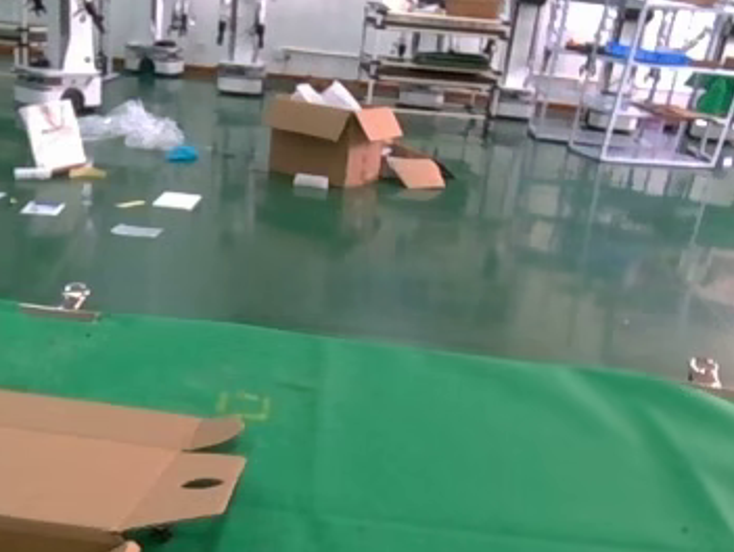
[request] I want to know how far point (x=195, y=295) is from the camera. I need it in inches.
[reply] Approximately 111.8 inches.
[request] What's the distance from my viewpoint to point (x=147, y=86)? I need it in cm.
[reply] I'd estimate 592.8 centimeters.
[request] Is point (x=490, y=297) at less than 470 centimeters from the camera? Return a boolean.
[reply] true
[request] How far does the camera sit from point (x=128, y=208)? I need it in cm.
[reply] The depth is 358.8 centimeters.
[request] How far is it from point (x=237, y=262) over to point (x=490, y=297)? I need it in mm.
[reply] Estimated: 975 millimeters.
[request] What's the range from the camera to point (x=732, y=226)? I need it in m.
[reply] I'd say 4.376 meters.
